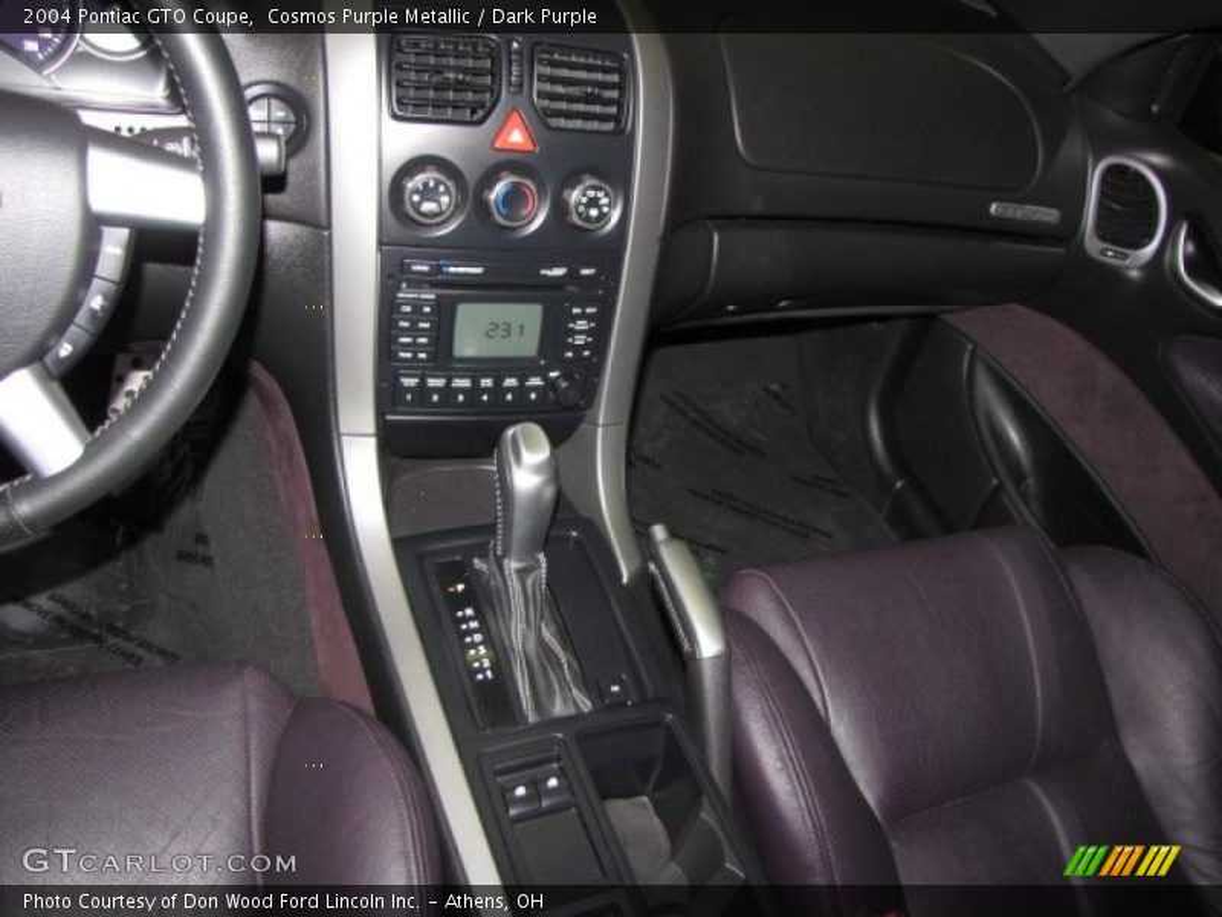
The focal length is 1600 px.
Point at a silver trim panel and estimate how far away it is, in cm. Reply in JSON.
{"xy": [362, 430], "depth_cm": 114.7}
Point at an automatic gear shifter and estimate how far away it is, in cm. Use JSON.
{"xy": [527, 576], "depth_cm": 113.0}
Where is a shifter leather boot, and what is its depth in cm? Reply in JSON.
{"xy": [535, 639], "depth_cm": 111.8}
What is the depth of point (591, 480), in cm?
123.3
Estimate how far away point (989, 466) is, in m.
1.601
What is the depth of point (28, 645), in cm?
135.8
